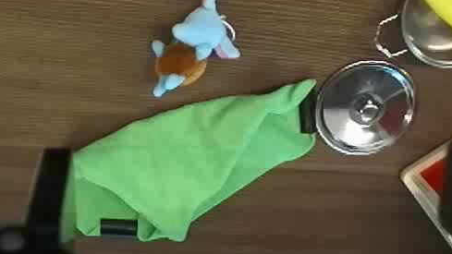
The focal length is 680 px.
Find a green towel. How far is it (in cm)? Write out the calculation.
Pixel: (157, 174)
Endpoints: (179, 108), (210, 209)
Size in the image = √((210 - 179)² + (209 - 108)²) = 106 px
Real size ≈ 10.9 cm
Distance from the camera = focal length · real size / size in the image = 680 · 10.9 / 106 = 69.9 cm
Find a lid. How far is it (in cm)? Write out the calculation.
Pixel: (366, 92)
Endpoints: (316, 108), (414, 108)
Size in the image = 414 - 316 = 98 px
Real size ≈ 9.6 cm
Distance from the camera = focal length · real size / size in the image = 680 · 9.6 / 98 = 66.6 cm
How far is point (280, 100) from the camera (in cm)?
63.9
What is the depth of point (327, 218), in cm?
71.5
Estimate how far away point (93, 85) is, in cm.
66.1
